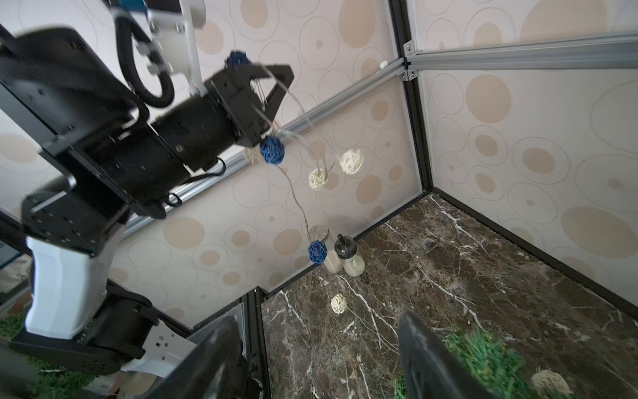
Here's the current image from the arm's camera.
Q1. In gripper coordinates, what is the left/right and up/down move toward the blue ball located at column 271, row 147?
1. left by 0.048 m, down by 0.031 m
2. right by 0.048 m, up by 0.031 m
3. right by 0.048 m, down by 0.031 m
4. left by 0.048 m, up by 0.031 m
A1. 4.

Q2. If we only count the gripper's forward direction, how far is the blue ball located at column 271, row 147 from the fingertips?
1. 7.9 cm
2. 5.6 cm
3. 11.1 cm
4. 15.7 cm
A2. 4.

